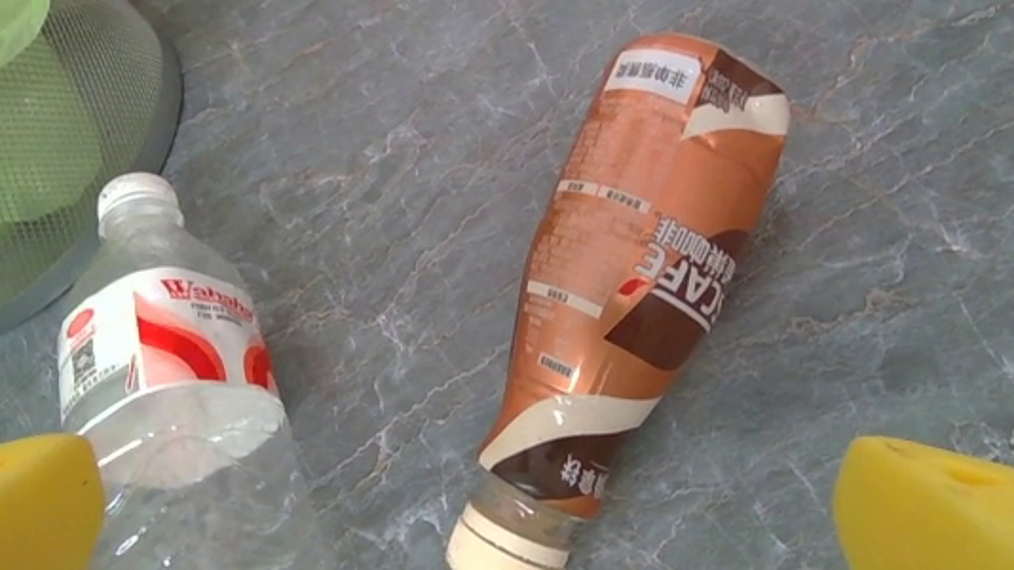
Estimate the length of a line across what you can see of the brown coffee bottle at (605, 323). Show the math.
True span ≈ 4.9 cm
Opposite edges: (521, 287), (687, 358)
Span in the image = sqrt((687 - 521)^2 + (358 - 287)^2) = 181 px
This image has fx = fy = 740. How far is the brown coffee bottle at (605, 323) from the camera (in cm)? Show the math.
Distance = focal length * true span / span in the image = 740 * 4.9 / 181 = 20.0 cm
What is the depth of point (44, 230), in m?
0.31
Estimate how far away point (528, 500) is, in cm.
19.6
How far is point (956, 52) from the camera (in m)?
0.25
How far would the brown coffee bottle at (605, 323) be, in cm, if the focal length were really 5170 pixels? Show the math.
Distance = focal length * true span / span in the image = 5170 * 4.9 / 181 = 140.0 cm
